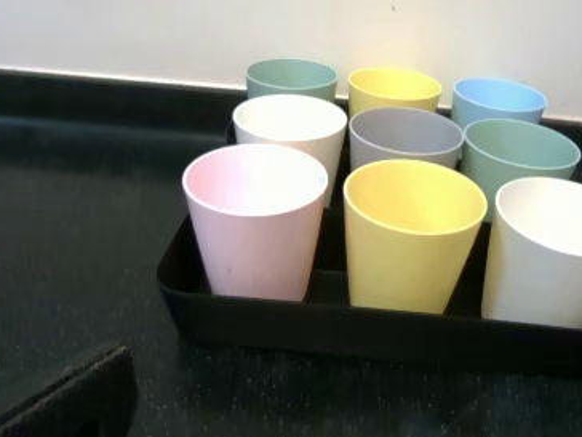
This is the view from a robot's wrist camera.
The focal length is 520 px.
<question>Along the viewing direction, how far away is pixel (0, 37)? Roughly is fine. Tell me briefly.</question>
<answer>The range from the camera to pixel (0, 37) is 534 millimeters.</answer>
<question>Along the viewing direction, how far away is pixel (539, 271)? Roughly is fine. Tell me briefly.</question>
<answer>The range from the camera to pixel (539, 271) is 243 millimeters.</answer>
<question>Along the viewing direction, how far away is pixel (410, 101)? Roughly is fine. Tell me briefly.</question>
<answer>The range from the camera to pixel (410, 101) is 398 millimeters.</answer>
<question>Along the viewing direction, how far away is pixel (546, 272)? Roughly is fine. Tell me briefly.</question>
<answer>The range from the camera to pixel (546, 272) is 241 millimeters.</answer>
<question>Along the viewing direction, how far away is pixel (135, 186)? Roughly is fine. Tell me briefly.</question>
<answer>The range from the camera to pixel (135, 186) is 450 millimeters.</answer>
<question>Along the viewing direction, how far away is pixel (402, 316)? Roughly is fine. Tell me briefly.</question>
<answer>The range from the camera to pixel (402, 316) is 261 millimeters.</answer>
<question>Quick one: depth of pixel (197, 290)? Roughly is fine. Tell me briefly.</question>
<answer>The depth at pixel (197, 290) is 325 millimeters.</answer>
